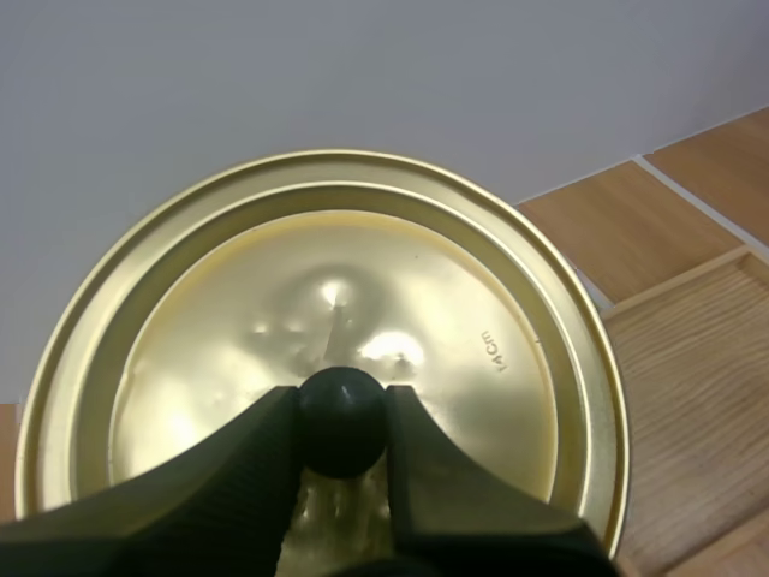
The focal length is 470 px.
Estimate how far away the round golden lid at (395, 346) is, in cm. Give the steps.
Physical span: about 16.2 cm
Edges: (58, 325), (612, 360)
Span in pixels = sqrt((612 - 58)^2 + (360 - 325)^2) = 555 px
Depth = focal length * physical span / span in pixels = 470 * 16.2 / 555 = 13.7 cm
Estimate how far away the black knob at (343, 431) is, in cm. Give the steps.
Physical span: about 2.8 cm
Edges: (343, 367), (343, 477)
Span in pixels = 477 - 367 = 110 px
Depth = focal length * physical span / span in pixels = 470 * 2.8 / 110 = 12.0 cm
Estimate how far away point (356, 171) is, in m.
0.151
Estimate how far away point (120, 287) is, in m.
0.140
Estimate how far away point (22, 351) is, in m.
0.329
